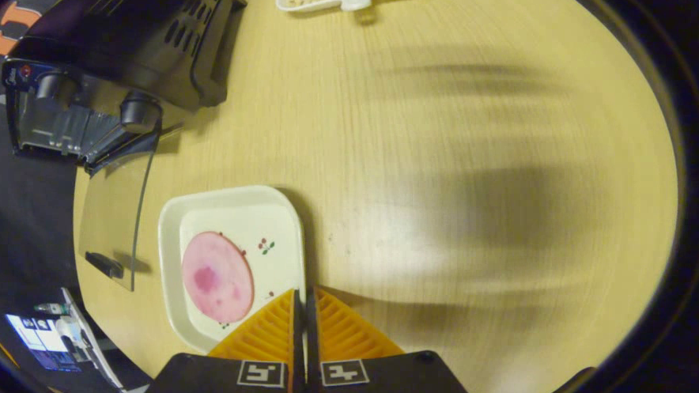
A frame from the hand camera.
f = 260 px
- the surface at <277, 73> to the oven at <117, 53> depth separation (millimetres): 94
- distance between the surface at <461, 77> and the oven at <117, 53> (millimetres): 229
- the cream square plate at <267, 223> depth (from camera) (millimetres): 164
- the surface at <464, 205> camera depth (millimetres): 127
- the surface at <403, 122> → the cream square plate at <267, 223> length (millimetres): 115
